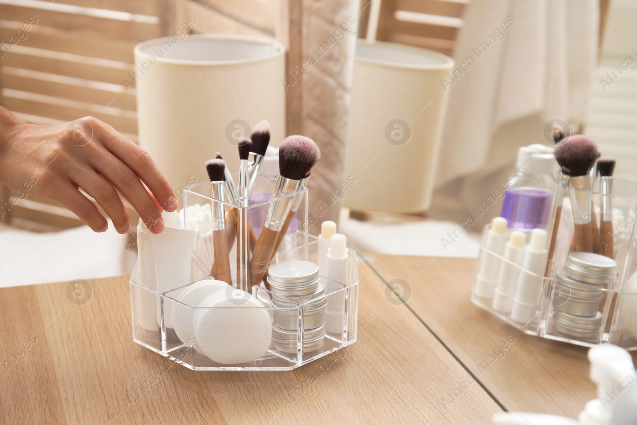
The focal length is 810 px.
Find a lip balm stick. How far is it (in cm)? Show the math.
Pixel: (336, 283)
Edge pixels: (333, 332), (339, 233)
Apparent size = sqrt((339 - 333)^2 + (332 - 233)^2) = 99 px
Actual size ≈ 7.6 cm
Depth = focal length * actual size / apparent size = 810 * 7.6 / 99 = 62.2 cm
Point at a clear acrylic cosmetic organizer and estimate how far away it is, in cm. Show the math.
Pixel: (202, 269)
Edge pixels: (132, 302), (357, 279)
Apparent size = sqrt((357 - 132)^2 + (302 - 279)^2) = 226 px
Actual size ≈ 16.5 cm
Depth = focal length * actual size / apparent size = 810 * 16.5 / 226 = 59.1 cm
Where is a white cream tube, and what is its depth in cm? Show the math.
Pixel: (146, 281)
Edge pixels: (140, 219), (148, 330)
Apparent size = sqrt((148 - 140)^2 + (330 - 219)^2) = 111 px
Actual size ≈ 8.0 cm
Depth = focal length * actual size / apparent size = 810 * 8.0 / 111 = 58.4 cm
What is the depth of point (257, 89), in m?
0.781
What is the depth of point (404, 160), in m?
0.821
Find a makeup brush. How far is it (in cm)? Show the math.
Pixel: (243, 213)
Edge pixels: (241, 288), (244, 137)
Apparent size = sqrt((244 - 241)^2 + (288 - 137)^2) = 151 px
Actual size ≈ 10.9 cm
Depth = focal length * actual size / apparent size = 810 * 10.9 / 151 = 58.5 cm
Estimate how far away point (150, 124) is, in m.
0.786
